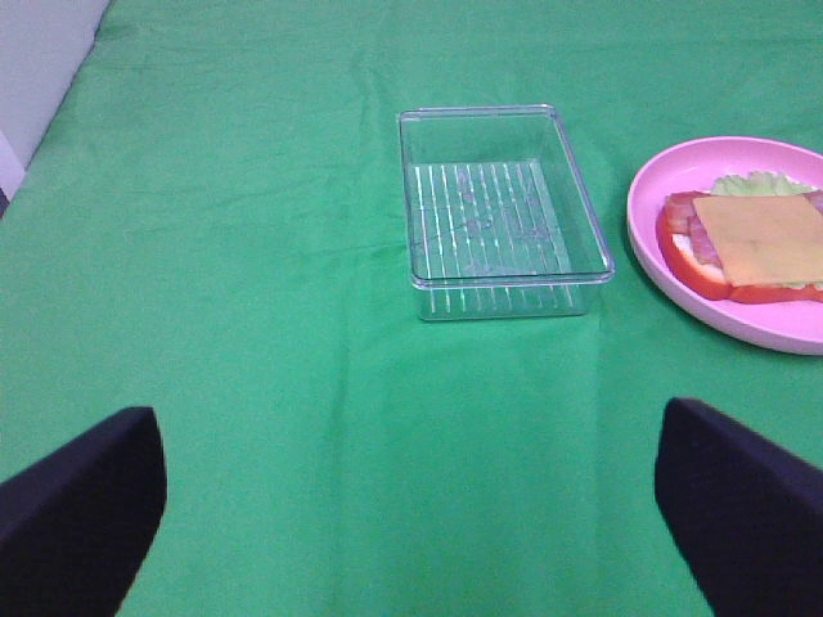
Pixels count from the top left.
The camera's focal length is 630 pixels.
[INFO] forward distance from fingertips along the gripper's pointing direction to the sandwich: 33 cm.
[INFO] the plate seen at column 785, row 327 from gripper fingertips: 41 cm.
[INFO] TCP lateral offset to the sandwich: Right by 24 cm.
